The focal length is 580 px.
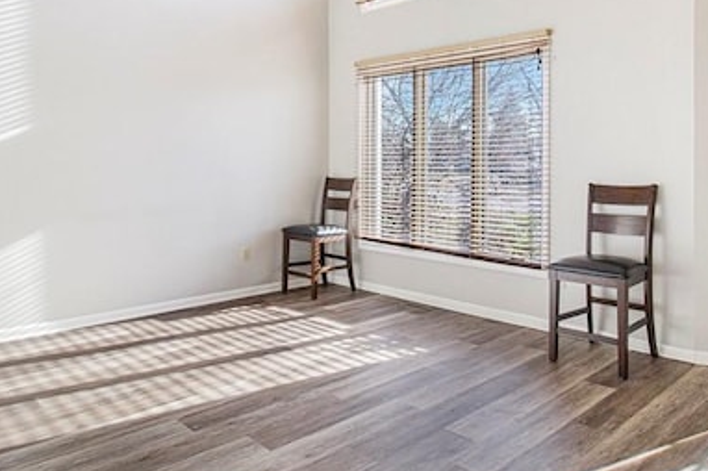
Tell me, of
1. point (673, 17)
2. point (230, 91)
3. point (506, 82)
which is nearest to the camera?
point (673, 17)

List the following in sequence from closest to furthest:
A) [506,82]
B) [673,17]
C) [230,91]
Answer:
1. [673,17]
2. [506,82]
3. [230,91]

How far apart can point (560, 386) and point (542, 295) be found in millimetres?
1063

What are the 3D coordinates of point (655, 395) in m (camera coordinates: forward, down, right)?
(2.90, 0.79, 1.50)

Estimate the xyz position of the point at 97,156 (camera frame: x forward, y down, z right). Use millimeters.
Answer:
(4236, -587, -1860)

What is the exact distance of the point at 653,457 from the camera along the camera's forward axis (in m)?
2.33

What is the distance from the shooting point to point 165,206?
15.1 feet

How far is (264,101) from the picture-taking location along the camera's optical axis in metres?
5.07

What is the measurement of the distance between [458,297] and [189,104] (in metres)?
2.64

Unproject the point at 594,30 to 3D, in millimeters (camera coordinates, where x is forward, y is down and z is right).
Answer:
(3537, -1327, 1557)

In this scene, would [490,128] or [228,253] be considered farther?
[228,253]

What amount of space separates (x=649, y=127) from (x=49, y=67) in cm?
397

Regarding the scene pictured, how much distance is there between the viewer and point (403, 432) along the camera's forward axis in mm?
2614

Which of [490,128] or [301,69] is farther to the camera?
[301,69]

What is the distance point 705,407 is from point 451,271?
2098mm

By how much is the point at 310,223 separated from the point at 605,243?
2772mm

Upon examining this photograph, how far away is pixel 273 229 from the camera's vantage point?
5.28m

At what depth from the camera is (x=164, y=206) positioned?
4.59 meters

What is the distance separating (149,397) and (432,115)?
115 inches

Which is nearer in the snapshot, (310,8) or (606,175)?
(606,175)

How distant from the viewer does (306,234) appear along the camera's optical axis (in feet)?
16.0

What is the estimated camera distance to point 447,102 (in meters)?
4.50

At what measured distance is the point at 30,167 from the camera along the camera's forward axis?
3.97 m
